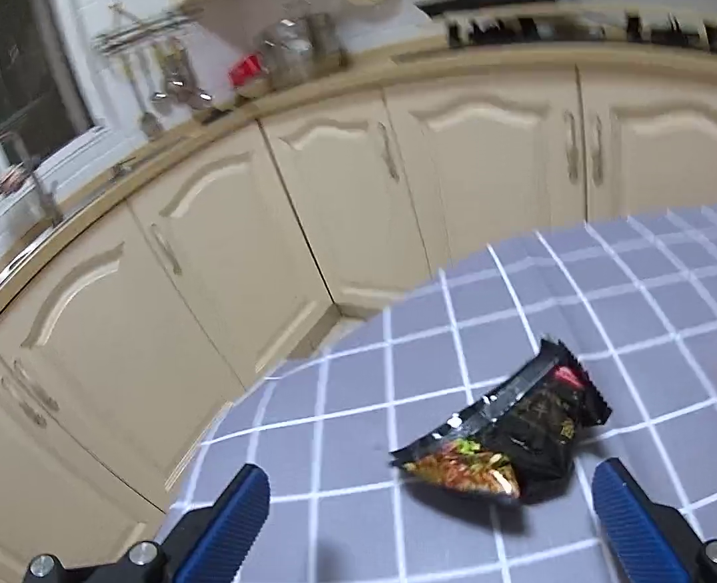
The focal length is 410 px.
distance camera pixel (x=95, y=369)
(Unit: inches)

About 30.2 in from the camera.

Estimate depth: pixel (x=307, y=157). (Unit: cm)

Its depth is about 105.3 cm.

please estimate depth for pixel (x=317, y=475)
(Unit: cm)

Its depth is about 15.7 cm.

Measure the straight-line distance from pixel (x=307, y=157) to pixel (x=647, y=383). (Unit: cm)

103.2 cm

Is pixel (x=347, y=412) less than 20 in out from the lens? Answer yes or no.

yes

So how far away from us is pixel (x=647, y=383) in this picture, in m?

It's about 0.134 m away.

